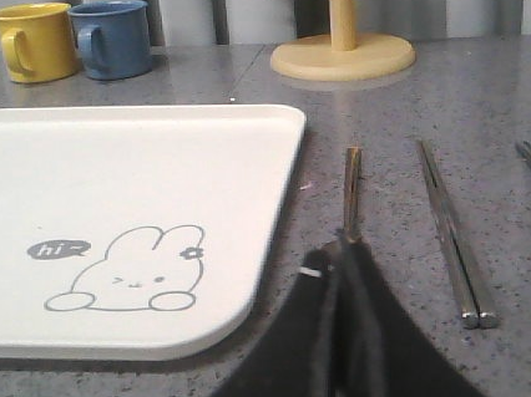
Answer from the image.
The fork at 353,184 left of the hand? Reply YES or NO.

NO

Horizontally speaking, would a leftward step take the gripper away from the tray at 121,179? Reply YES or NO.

NO

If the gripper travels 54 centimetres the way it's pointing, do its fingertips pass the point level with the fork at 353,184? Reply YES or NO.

YES

